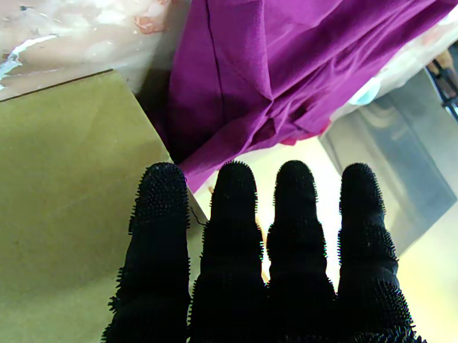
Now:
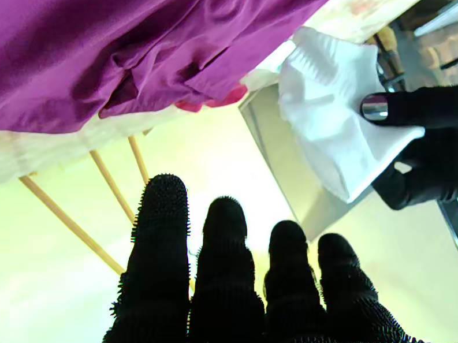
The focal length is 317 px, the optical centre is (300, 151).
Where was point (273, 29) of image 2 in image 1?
[365, 70]
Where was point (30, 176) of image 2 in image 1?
hidden
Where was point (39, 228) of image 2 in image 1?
hidden
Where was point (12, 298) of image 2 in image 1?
hidden
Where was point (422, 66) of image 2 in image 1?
out of view
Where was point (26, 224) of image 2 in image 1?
hidden
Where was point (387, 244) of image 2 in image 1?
out of view
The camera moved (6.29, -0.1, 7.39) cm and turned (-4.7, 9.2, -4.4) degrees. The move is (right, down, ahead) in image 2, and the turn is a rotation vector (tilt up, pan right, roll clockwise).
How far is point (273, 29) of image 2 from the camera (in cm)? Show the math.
Match in image 1: (365, 70)
Lens distortion: small
Corrected for the turn = (365, 70) rotated by (4.7, -9.2, 4.4) degrees = (321, 47)
Shift in x = 321 - 273 = 48 px
Pixels from centre = 321 - 300 = 21 px
Depth = (focal length × move right - pixels from centre × move ahead) / shift = (317 × 6.29 - 21 × 7.39) / 48 = (1993.93 - 155.19) / 48 = 1838.74 / 48 = 38.3 cm
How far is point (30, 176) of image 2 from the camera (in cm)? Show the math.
Match in image 1: hidden, so can't triangulate
Depth ≈ 46.9 cm
